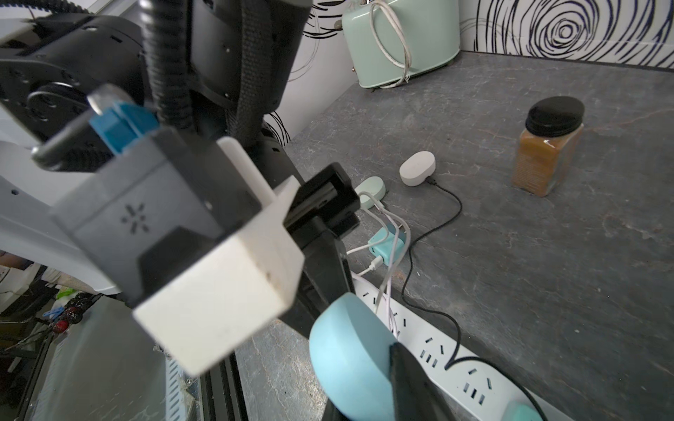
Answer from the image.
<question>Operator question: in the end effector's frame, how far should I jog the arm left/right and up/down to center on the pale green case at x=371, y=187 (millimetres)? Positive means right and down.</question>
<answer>[57, 63]</answer>
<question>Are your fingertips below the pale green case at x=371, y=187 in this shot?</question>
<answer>yes</answer>
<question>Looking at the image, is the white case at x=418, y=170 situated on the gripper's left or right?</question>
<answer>right</answer>
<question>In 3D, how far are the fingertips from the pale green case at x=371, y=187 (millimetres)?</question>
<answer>326</answer>
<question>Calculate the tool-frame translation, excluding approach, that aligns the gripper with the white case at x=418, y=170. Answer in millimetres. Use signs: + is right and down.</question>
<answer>[145, 45]</answer>
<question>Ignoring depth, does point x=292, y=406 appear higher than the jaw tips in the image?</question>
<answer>no</answer>
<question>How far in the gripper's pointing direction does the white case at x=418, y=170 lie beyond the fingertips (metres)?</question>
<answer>0.351</answer>
